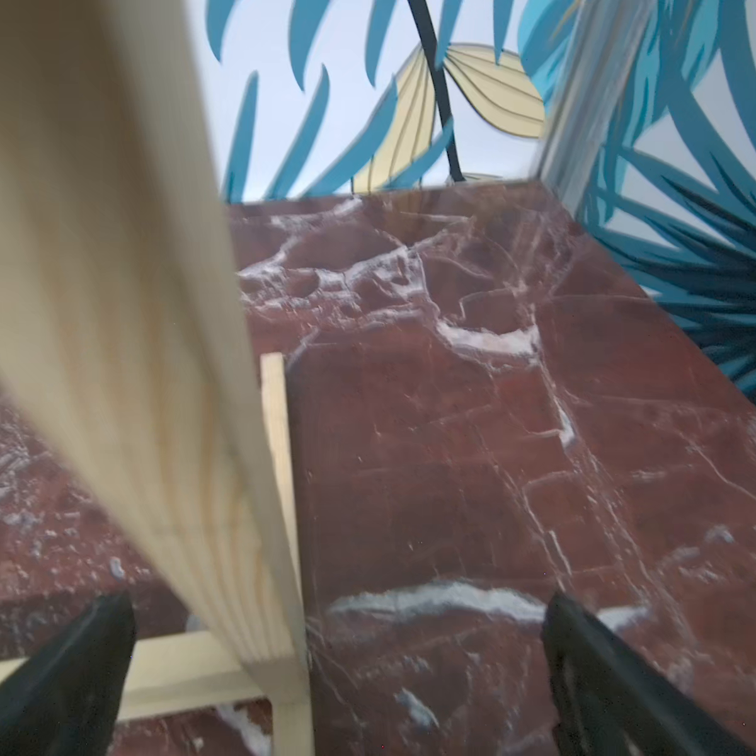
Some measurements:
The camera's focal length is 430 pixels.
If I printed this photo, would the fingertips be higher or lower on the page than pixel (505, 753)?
Higher
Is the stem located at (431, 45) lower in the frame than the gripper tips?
No
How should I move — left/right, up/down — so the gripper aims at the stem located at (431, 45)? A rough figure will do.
8 centimetres right and 16 centimetres up
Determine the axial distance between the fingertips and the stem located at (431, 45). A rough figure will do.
Around 38 centimetres
